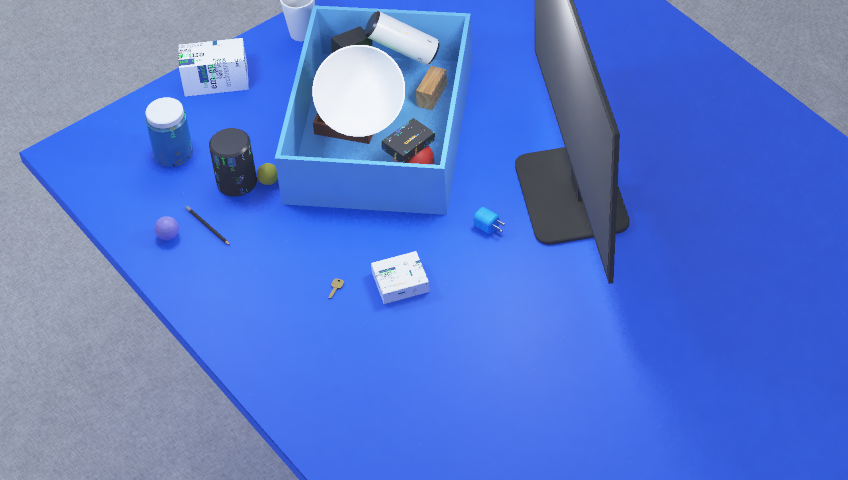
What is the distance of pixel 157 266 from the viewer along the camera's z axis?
3.232 m

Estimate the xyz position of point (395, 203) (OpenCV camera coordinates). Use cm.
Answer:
(-5.1, -6.5, 327.3)

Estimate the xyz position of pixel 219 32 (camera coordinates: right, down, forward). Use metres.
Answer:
(-0.554, -0.562, 4.979)

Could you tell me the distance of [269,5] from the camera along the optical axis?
5041mm

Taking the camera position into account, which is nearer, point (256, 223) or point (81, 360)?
point (256, 223)

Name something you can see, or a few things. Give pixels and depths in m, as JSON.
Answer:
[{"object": "monitor", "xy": [590, 138], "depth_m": 2.982}]

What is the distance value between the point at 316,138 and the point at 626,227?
0.609 m

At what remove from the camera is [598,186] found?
298.2cm

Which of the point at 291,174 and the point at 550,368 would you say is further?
the point at 291,174

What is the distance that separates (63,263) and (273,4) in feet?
3.352

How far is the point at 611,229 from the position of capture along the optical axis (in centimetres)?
293.8

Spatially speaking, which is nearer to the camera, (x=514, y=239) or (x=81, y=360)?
(x=514, y=239)

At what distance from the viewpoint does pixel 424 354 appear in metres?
3.075

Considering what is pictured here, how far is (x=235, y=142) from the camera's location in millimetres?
3268

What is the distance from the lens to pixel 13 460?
161.01 inches

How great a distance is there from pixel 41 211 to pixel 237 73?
1.278 m

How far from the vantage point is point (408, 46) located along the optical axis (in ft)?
11.125

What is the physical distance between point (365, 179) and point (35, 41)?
2.045 meters
